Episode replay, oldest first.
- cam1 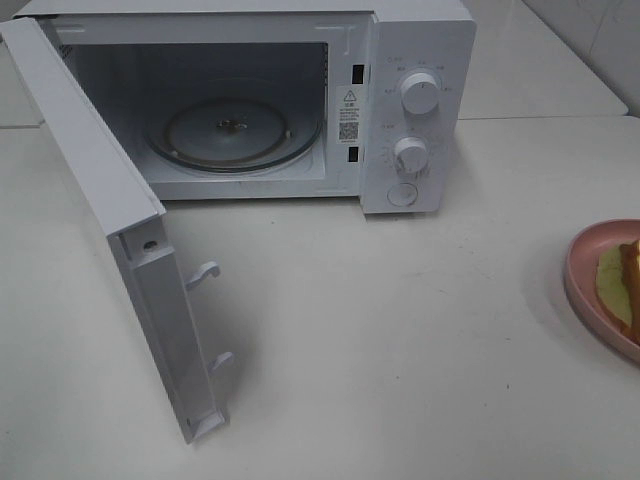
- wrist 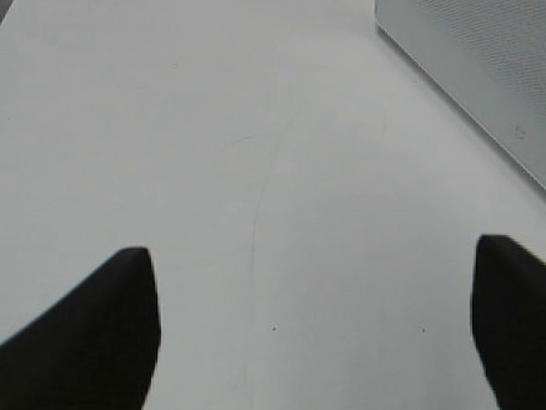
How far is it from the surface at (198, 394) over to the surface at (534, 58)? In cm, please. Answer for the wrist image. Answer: 28.1 cm
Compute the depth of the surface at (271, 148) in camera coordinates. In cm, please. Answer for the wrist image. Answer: 46.5 cm
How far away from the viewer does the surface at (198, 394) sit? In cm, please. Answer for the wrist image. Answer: 36.7 cm
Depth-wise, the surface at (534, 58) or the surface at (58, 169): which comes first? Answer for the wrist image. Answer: the surface at (534, 58)
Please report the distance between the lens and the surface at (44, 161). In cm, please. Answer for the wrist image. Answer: 47.0 cm
